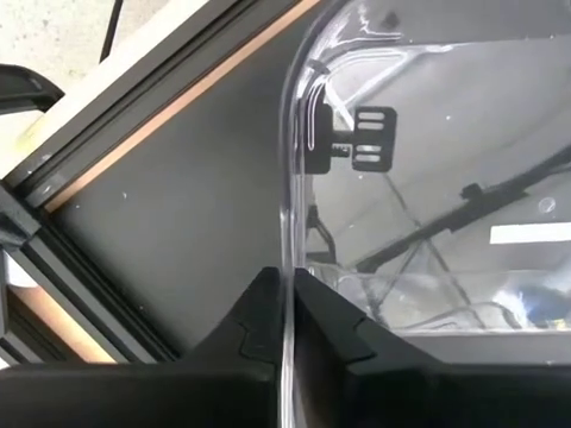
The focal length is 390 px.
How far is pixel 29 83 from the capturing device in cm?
24.2

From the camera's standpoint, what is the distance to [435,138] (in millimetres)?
167

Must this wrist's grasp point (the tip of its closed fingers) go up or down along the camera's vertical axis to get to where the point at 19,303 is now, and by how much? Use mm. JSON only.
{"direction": "down", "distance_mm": 27}

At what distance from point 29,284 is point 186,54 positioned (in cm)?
13.5

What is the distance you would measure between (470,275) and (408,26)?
0.12 metres

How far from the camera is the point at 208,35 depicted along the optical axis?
0.481ft

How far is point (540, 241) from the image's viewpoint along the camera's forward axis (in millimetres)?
184

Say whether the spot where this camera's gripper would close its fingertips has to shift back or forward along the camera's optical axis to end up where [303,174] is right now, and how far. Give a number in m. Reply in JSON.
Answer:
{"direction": "forward", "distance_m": 0.060}

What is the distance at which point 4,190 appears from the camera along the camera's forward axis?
0.16m

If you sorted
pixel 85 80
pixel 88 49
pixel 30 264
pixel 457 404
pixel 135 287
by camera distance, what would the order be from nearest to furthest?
pixel 457 404, pixel 85 80, pixel 30 264, pixel 135 287, pixel 88 49

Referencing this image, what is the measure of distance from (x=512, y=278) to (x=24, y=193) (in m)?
0.23

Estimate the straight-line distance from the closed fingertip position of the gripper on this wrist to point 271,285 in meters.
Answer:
0.02

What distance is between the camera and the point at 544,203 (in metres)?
0.18

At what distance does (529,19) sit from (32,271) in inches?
9.34

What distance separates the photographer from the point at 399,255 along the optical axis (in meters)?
0.18

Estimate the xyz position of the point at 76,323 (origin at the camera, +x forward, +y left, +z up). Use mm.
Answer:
(194, 110, -58)

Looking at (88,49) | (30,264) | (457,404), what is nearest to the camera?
(457,404)

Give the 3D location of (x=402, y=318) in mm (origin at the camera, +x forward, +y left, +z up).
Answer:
(193, -57, -51)

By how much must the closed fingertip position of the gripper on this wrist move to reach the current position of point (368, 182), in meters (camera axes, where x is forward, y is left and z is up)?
(0.063, -0.035, 0.034)

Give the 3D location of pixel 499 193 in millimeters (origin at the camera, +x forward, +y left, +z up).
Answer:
(176, -93, 9)

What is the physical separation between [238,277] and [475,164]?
0.402ft

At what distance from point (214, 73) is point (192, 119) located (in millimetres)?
23

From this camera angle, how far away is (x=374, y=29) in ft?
0.50

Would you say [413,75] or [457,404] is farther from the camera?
[413,75]

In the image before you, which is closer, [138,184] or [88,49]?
[138,184]

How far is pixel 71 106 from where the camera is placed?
6.03 inches
